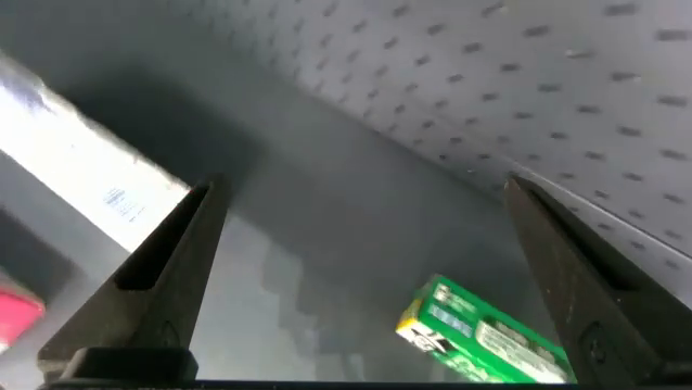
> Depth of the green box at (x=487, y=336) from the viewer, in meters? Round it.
0.20 meters
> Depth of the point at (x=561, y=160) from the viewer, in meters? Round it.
0.23 meters
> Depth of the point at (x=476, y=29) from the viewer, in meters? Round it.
0.20 meters
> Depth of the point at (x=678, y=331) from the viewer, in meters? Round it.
0.07 meters
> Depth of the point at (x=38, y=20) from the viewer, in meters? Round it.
0.32 meters
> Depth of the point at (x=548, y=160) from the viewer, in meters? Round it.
0.24 meters
